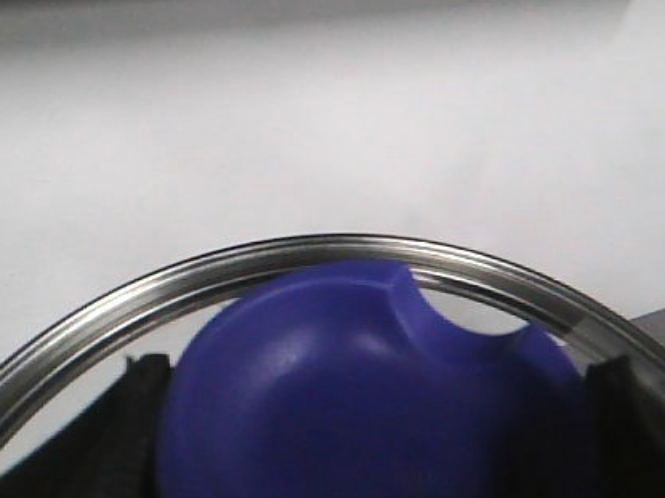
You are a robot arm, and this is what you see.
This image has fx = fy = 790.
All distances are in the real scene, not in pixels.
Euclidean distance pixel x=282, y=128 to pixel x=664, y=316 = 35cm
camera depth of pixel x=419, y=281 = 20cm
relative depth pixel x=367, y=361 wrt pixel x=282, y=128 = -28cm
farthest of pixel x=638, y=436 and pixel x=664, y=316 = pixel x=664, y=316
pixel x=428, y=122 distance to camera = 43cm
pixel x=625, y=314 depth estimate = 58cm
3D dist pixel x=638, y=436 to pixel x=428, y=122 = 35cm
